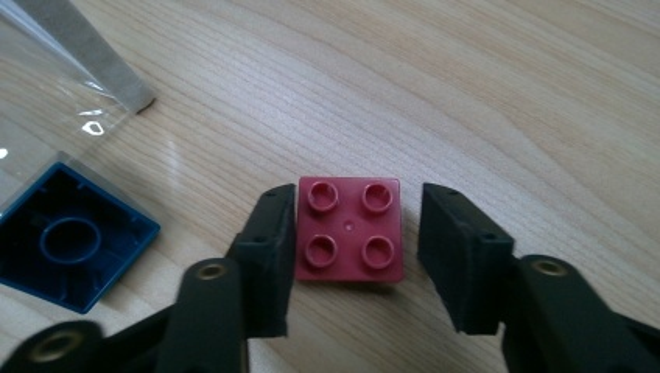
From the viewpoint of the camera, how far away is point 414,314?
0.103 metres

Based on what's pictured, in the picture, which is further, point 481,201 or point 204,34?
point 204,34

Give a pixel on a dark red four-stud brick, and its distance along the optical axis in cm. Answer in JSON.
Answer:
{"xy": [349, 229], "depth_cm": 9.1}

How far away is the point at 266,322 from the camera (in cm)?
6.8

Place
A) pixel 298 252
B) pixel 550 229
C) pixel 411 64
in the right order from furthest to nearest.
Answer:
pixel 411 64
pixel 550 229
pixel 298 252

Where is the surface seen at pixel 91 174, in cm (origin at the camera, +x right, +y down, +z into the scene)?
(-8.3, -0.5, 11.7)

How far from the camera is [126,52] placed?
13.3cm

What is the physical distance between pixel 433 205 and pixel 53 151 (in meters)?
0.131

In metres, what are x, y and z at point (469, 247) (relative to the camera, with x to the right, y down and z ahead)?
(0.028, 0.012, 0.068)

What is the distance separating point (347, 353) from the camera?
100 mm

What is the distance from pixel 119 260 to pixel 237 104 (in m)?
0.065

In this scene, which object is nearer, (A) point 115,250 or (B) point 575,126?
(A) point 115,250

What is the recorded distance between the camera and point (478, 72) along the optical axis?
13.0cm

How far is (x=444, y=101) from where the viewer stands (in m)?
0.126

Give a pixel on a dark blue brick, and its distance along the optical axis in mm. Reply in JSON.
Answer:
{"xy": [70, 241], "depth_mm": 93}

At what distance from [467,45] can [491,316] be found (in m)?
0.107

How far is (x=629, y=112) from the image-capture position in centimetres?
12.4

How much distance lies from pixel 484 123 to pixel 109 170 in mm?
135

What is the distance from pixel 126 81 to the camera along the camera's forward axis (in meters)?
0.114
